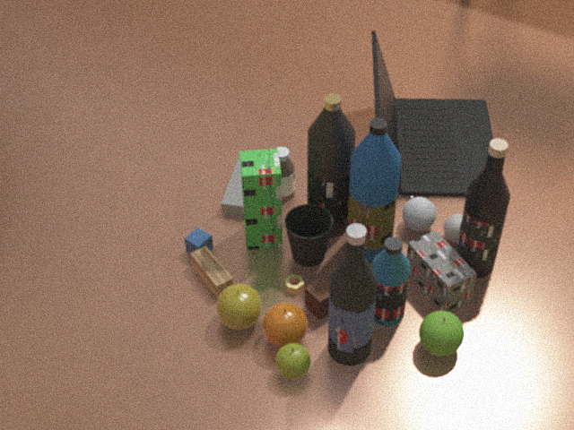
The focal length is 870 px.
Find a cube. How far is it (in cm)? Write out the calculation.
Location: (198, 240)
Edges: (185, 241), (212, 238)
Apparent size = √((212 - 185)² + (241 - 238)²) = 27 px
Physical size ≈ 5.1 cm
Depth = focal length × physical size / apparent size = 870 × 5.1 / 27 = 164.3 cm
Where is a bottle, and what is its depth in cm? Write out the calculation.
Location: (374, 186)
Edges: (350, 189), (396, 191)
Apparent size = √((396 - 350)² + (191 - 189)²) = 46 px
Physical size ≈ 8.3 cm
Depth = focal length × physical size / apparent size = 870 × 8.3 / 46 = 157.0 cm
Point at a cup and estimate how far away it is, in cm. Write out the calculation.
Location: (308, 227)
Edges: (308, 204), (308, 266)
Apparent size = 266 - 204 = 62 px
Physical size ≈ 11.8 cm
Depth = focal length × physical size / apparent size = 870 × 11.8 / 62 = 165.6 cm
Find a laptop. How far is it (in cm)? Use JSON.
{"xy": [432, 136], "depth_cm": 191.1}
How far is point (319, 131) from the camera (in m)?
1.552
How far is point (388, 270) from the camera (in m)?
1.467
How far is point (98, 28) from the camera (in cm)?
225.0
